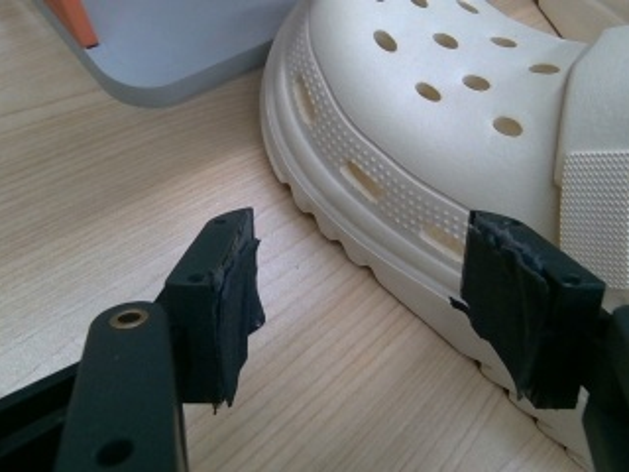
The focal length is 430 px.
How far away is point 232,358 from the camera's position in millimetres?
83

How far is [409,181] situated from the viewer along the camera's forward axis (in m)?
0.14

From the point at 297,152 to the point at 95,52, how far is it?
0.314 feet

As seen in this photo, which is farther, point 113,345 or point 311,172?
point 311,172

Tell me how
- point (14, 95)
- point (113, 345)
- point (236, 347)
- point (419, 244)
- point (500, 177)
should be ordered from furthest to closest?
point (14, 95) > point (419, 244) > point (500, 177) > point (236, 347) > point (113, 345)

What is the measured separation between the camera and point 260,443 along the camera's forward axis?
141mm

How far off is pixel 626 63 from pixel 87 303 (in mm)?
181

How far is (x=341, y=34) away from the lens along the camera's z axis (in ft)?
0.48

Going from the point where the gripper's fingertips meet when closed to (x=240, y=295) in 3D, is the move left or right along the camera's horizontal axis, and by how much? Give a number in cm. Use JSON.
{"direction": "left", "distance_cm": 2.6}

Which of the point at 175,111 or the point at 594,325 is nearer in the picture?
the point at 594,325

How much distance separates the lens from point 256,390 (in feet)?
0.48

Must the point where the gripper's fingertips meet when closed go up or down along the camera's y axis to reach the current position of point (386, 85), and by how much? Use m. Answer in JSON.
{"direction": "up", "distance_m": 0.052}

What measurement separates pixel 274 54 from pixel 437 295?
118 millimetres

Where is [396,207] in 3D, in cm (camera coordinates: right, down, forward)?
(2.9, -1.0, 14.9)

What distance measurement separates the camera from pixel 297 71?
16.0 cm

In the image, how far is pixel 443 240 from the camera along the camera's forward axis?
147mm

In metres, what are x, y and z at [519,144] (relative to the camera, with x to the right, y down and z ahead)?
(0.063, -0.028, 0.129)

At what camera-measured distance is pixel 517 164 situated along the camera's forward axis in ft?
0.42

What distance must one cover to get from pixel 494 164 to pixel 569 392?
0.247ft

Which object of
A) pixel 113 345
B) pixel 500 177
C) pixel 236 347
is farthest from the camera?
pixel 500 177

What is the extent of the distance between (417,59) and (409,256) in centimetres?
6.8

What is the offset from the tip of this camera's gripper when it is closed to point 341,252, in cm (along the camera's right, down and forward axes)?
(0.0, 0.5, 6.7)

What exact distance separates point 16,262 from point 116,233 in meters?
0.03

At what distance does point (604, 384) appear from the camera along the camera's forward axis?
0.225 ft

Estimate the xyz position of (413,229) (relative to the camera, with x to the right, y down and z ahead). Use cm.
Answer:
(3.5, -0.2, 14.9)

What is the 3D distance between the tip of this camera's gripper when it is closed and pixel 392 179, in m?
0.04

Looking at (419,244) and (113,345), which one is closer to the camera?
(113,345)
